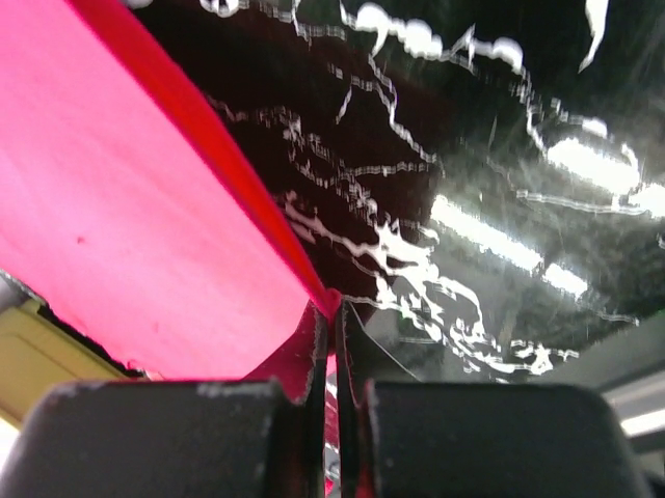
(1) Quick one: depth of the spot at pixel (x=366, y=72)?
Solution: Its depth is about 13.8 cm.
(2) Quick one: depth of the spot at pixel (x=556, y=282)?
Solution: Its depth is about 15.9 cm.
(3) Quick one: depth of the spot at pixel (x=67, y=132)?
Solution: Its depth is about 25.3 cm.
(4) Quick one: depth of the spot at pixel (x=566, y=286)?
Solution: Its depth is about 15.8 cm.
